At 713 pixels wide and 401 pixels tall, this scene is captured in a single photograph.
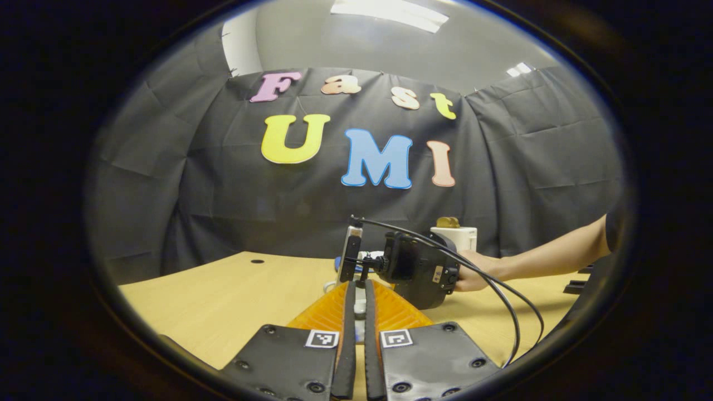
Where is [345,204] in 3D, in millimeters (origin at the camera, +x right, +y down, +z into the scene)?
(-72, -1, 837)

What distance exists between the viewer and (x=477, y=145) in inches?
36.10

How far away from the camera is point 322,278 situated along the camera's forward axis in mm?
543

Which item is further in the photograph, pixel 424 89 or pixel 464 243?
pixel 424 89

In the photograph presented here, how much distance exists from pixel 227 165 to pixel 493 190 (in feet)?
5.02

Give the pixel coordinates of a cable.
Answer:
(514, 318)

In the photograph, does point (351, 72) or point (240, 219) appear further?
point (351, 72)

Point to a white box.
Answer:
(454, 236)

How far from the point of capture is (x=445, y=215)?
911mm

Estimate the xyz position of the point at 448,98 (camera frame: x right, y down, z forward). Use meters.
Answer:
(0.661, -0.903, 1.002)

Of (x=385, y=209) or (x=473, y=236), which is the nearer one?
(x=473, y=236)

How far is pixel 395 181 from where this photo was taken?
0.88m

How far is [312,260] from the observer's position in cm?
77.9

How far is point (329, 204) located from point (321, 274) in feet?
1.22

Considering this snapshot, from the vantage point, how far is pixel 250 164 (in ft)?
2.51

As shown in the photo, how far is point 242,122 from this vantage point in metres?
0.77

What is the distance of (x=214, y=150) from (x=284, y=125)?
17.61 inches

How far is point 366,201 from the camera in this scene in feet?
2.80

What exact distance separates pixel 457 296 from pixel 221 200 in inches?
43.17
